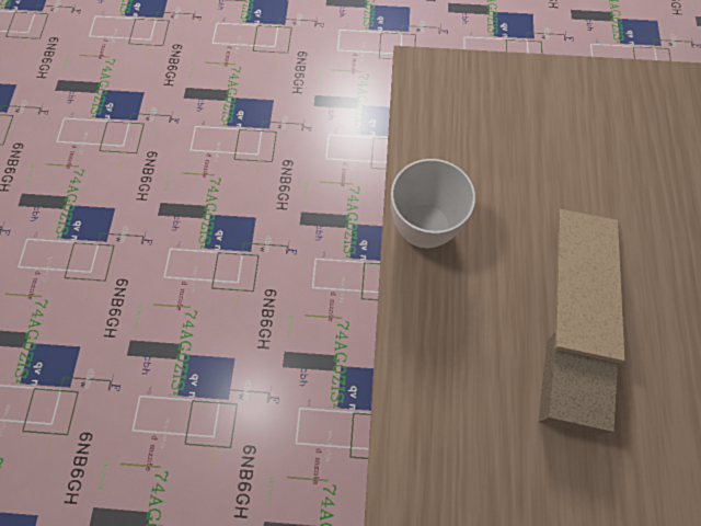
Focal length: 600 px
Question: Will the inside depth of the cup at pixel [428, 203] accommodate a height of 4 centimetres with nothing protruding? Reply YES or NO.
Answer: YES

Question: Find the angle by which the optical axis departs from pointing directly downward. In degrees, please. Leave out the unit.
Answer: 22

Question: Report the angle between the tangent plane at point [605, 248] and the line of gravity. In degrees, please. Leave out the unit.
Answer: 77

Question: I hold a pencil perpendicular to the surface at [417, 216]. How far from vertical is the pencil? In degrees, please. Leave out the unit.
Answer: 0

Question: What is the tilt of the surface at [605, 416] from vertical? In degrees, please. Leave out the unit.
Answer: 90

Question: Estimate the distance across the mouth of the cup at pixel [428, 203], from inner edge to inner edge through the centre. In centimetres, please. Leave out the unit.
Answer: 9

